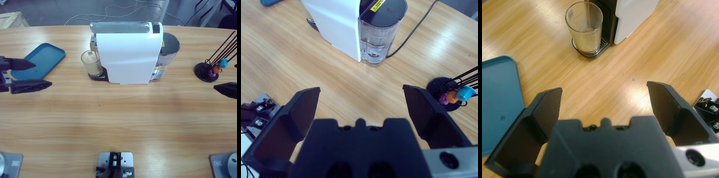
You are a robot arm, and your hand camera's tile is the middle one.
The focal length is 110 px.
Input: Between the spot at pixel (248, 80) and the spot at pixel (276, 13), how far is it? Answer in cm. Answer in JSON.
Output: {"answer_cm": 30.0}
Input: Is the spot at pixel (331, 22) or the spot at pixel (435, 45) the nearer one? Answer in JSON.
Output: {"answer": "spot at pixel (331, 22)"}
Input: Tell which is farther away: the spot at pixel (351, 62) or the spot at pixel (276, 13). Answer in JSON.
Output: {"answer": "spot at pixel (276, 13)"}
